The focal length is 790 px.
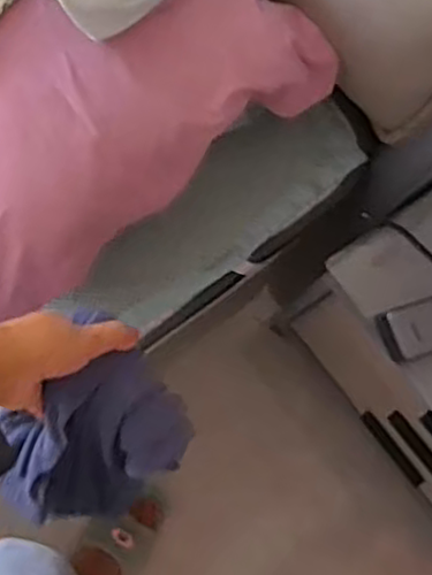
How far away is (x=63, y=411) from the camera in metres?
0.610

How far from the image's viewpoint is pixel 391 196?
95.1cm

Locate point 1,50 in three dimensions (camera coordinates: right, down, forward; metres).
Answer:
(-0.192, -0.212, 0.675)

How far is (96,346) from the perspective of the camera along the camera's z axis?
1.900ft

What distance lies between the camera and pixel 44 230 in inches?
28.97

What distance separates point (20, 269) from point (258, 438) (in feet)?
2.670

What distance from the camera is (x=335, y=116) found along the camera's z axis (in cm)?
102.9

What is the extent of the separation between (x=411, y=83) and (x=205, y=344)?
3.904ft

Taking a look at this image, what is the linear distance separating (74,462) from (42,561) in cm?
15.4

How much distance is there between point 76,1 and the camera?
600mm

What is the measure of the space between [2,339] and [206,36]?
1.153 ft

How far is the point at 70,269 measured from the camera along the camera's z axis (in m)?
0.777

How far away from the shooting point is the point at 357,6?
79.5 cm

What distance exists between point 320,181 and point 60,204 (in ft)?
1.212

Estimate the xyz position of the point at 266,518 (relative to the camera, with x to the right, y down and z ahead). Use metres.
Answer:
(0.085, 0.401, 1.510)

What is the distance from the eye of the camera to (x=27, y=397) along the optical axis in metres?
0.548

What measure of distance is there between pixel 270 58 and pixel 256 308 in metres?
1.263

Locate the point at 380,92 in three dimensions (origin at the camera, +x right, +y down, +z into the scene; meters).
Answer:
(0.188, -0.223, 0.899)
